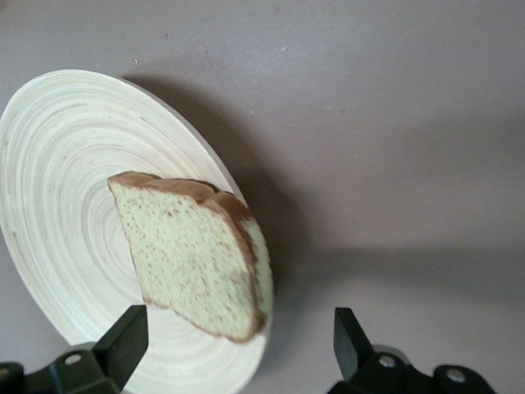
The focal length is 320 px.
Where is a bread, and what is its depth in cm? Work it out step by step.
Location: (197, 255)
Edges: (168, 179), (217, 336)
Size in pixels = sqrt((217 - 168)^2 + (336 - 179)^2) = 164 px
Physical size: about 11.1 cm
Depth = focal length * physical size / size in pixels = 320 * 11.1 / 164 = 21.7 cm
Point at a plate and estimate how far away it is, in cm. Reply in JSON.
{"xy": [57, 180], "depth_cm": 29.8}
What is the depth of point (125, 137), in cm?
24.0
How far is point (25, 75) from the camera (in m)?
0.306
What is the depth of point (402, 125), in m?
0.178
